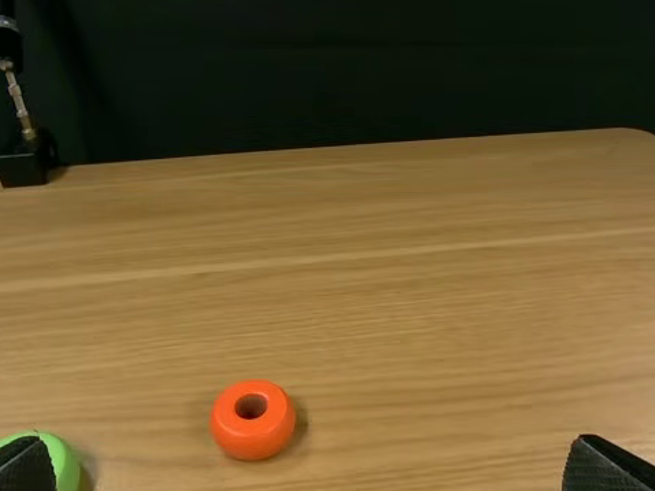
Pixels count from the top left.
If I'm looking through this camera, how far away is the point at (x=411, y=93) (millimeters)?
Somewhere near 683 mm.

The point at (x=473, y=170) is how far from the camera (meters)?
Its depth is about 0.562 m.

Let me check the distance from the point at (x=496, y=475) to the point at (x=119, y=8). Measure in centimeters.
I'd say 59.8 cm.

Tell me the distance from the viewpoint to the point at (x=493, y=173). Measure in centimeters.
It's 55.5 cm away.

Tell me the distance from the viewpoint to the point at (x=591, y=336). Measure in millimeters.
The point at (x=591, y=336) sits about 343 mm away.

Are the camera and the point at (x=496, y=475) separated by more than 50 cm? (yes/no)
No

